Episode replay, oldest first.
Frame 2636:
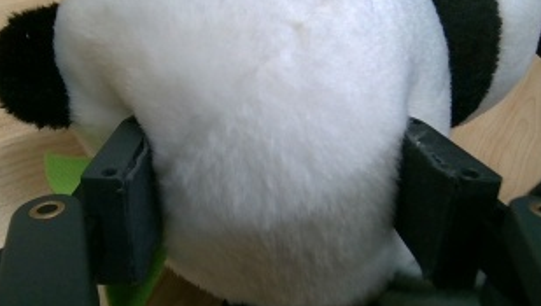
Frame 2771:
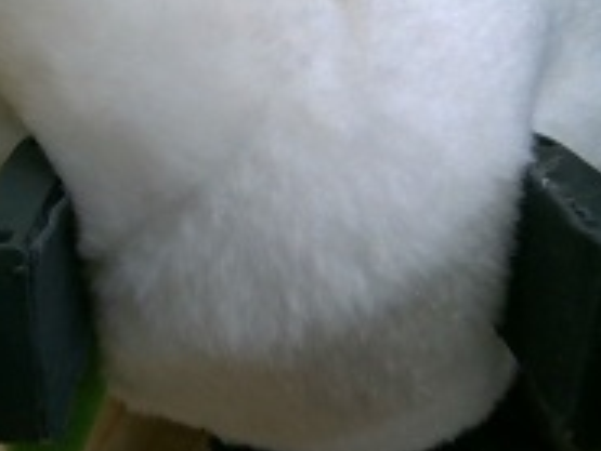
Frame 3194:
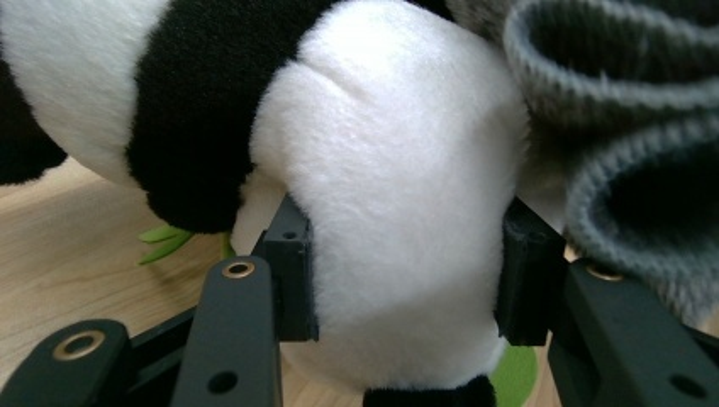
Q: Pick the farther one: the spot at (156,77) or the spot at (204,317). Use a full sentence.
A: Depth comparison of the spot at (156,77) and the spot at (204,317): the farther is the spot at (156,77).
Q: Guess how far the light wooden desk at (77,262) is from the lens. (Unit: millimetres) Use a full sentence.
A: The light wooden desk at (77,262) appears at a camera distance of 170 mm.
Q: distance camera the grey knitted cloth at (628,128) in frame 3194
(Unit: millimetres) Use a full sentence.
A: The distance between the lens and the grey knitted cloth at (628,128) in frame 3194 is 77 mm.
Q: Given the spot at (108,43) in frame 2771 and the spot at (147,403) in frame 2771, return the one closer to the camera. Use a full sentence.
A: Of the spot at (108,43) in frame 2771 and the spot at (147,403) in frame 2771, the lower depth value goes to the spot at (108,43) in frame 2771.
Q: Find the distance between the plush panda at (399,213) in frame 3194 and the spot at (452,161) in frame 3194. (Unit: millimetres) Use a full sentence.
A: The straight-line distance between the plush panda at (399,213) in frame 3194 and the spot at (452,161) in frame 3194 is 16 mm.
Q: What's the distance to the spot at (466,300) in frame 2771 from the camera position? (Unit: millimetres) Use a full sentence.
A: The spot at (466,300) in frame 2771 has a depth from the camera of 90 mm.
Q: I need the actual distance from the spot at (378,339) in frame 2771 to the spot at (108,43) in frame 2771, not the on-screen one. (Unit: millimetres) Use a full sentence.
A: The spot at (378,339) in frame 2771 and the spot at (108,43) in frame 2771 are 46 mm apart.
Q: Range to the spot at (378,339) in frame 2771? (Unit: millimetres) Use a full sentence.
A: Seen from the camera, the spot at (378,339) in frame 2771 lies at a depth of 86 mm.
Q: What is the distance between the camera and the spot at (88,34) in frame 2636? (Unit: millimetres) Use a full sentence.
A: The spot at (88,34) in frame 2636 lies at roughly 83 mm from the camera.
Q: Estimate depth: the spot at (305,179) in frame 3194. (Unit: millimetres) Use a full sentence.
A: From the lens, the spot at (305,179) in frame 3194 is about 81 mm away.
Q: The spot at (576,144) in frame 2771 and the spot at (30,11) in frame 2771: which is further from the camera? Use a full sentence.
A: Between the spot at (30,11) in frame 2771 and the spot at (576,144) in frame 2771, the one that lies farther from the camera is the spot at (576,144) in frame 2771.
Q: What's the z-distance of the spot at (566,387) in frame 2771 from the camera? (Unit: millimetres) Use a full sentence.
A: The spot at (566,387) in frame 2771 appears at a camera distance of 80 mm.
